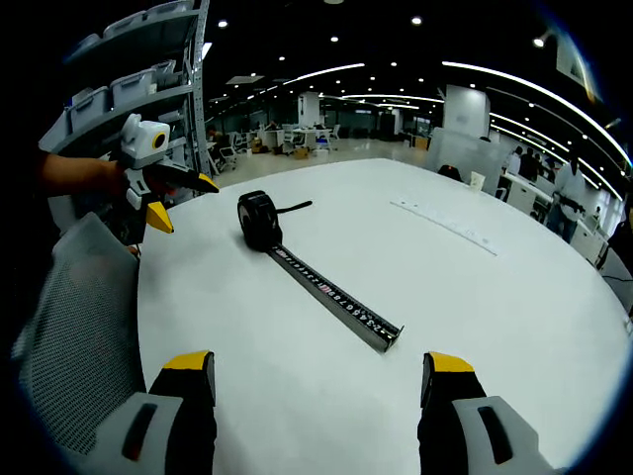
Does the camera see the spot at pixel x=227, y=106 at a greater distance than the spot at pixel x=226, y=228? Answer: Yep
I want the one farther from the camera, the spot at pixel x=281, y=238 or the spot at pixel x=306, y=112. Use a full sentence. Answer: Comparing the spot at pixel x=281, y=238 with the spot at pixel x=306, y=112, the object at greater depth is the spot at pixel x=306, y=112.
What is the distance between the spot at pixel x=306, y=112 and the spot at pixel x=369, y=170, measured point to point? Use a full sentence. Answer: The real-world distance between the spot at pixel x=306, y=112 and the spot at pixel x=369, y=170 is approximately 5607 millimeters.
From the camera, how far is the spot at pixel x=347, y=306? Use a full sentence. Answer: The range from the camera to the spot at pixel x=347, y=306 is 225 millimeters.
